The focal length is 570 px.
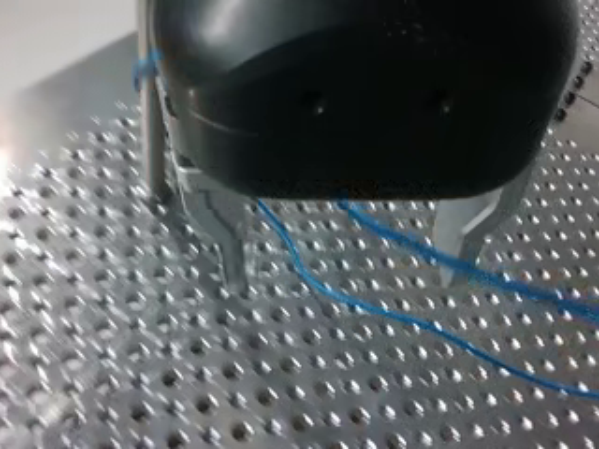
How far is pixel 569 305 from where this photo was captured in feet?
1.105

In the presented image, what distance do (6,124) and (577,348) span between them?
0.353 metres

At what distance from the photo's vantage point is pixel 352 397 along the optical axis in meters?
0.275

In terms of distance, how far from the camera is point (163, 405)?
0.838ft

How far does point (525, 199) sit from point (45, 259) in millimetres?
300

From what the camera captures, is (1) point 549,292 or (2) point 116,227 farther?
(1) point 549,292

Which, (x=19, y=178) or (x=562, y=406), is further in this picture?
(x=19, y=178)

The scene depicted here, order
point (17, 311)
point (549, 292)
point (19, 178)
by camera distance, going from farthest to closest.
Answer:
point (549, 292), point (19, 178), point (17, 311)

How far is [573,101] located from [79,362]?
425mm

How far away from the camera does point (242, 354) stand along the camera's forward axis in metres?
0.278

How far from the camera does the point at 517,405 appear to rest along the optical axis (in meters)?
0.290

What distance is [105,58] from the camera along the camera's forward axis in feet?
1.284

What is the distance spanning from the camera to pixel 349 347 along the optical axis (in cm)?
29.1

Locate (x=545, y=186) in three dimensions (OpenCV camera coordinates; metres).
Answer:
(0.173, -0.027, 0.401)

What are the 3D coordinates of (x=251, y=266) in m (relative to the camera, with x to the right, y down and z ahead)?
(-0.026, 0.023, 0.311)

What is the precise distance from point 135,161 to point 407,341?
188 mm

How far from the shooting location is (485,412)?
28.4cm

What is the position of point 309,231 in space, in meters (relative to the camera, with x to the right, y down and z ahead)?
(0.006, 0.004, 0.335)

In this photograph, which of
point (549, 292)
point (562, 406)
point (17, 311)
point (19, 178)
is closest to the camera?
point (17, 311)

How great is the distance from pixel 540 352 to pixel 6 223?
294mm

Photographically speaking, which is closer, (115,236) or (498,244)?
(115,236)

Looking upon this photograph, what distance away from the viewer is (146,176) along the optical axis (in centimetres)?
31.5

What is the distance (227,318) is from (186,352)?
0.089ft
